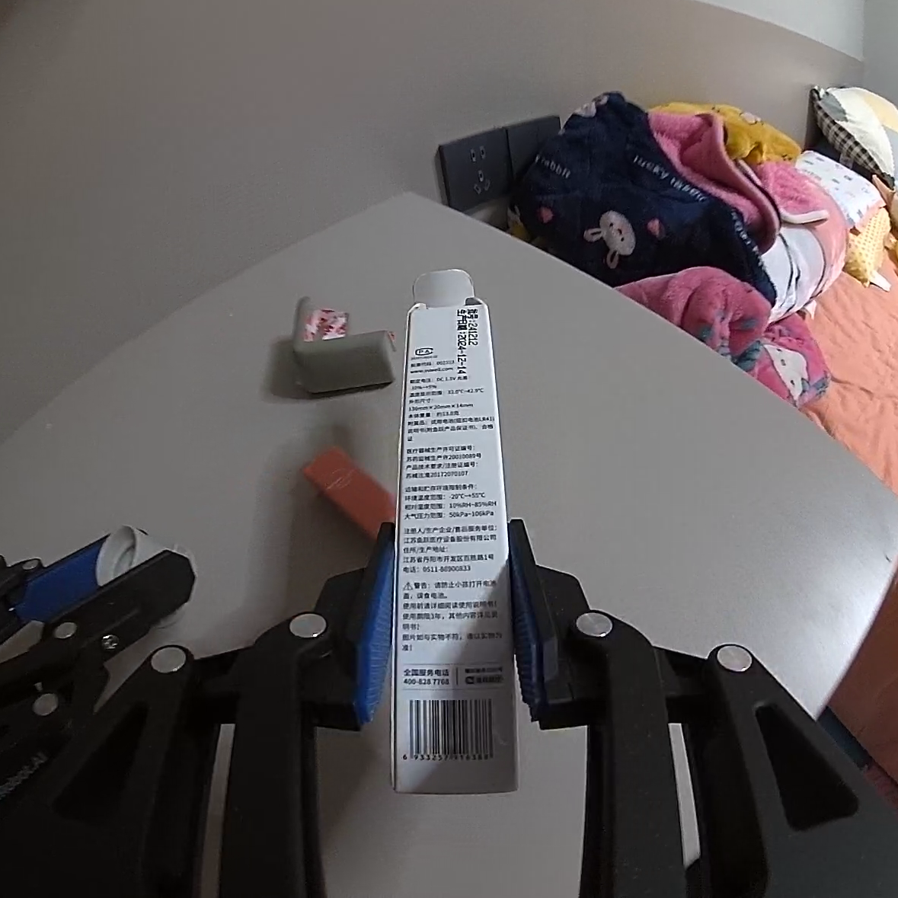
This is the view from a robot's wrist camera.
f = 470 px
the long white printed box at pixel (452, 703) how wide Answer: The span of the long white printed box at pixel (452, 703) from edge to edge is 2.6cm.
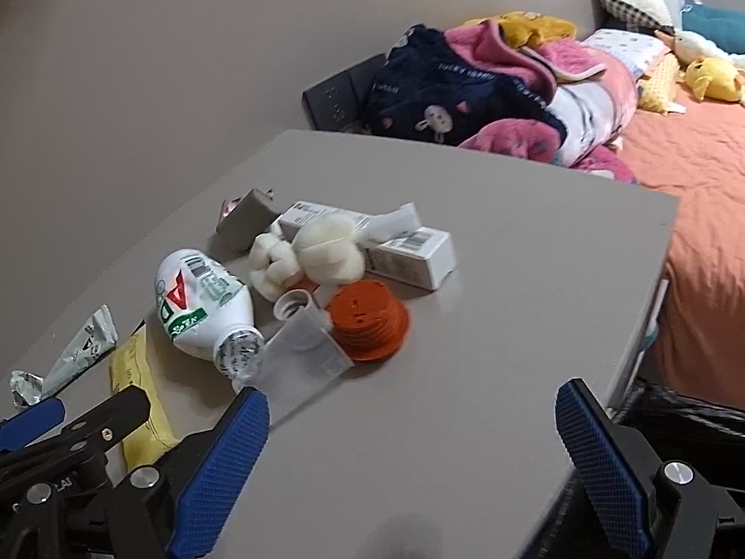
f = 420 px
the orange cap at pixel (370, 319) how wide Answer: The span of the orange cap at pixel (370, 319) from edge to edge is 3.9cm.
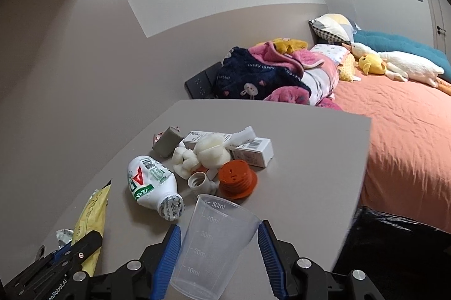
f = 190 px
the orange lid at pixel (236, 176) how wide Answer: The span of the orange lid at pixel (236, 176) from edge to edge is 4.1cm.
